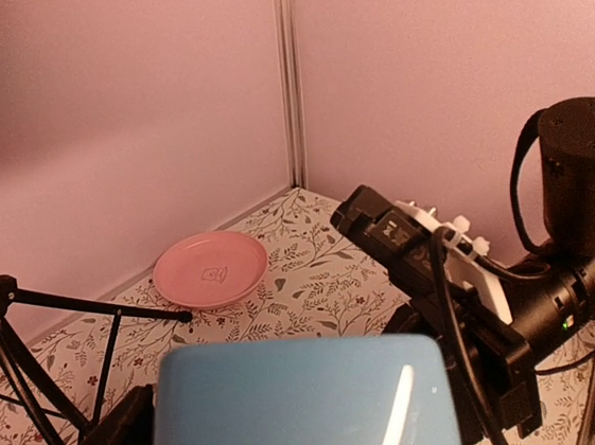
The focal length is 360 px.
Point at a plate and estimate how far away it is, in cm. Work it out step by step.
Pixel: (210, 269)
Opposite edges: (155, 284), (266, 256)
Apparent size = sqrt((266 - 155)^2 + (284 - 256)^2) = 114 px
Actual size: about 19.5 cm
Depth = focal length * actual size / apparent size = 360 * 19.5 / 114 = 61.6 cm
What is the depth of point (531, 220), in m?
0.520
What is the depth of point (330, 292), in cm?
55.6
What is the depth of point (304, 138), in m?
0.840
